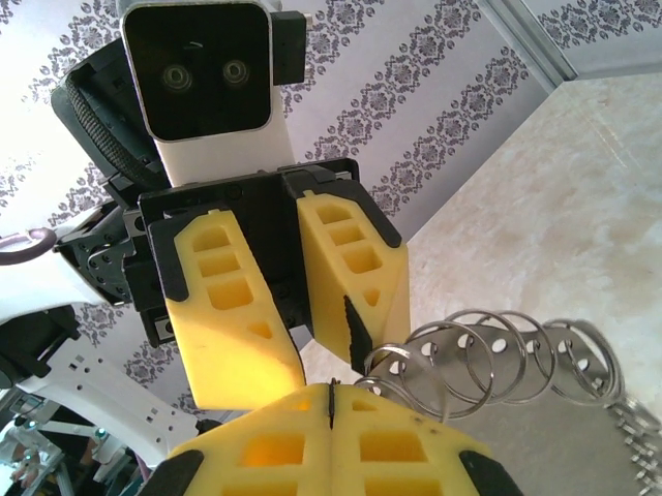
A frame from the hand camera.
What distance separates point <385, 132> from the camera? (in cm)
~72.8 cm
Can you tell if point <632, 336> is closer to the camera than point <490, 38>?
Yes
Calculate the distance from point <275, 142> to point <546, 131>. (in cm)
~58.5 cm
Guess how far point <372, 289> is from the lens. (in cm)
~11.4 cm
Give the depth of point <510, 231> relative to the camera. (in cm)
~52.2 cm
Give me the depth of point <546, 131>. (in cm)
~61.0 cm
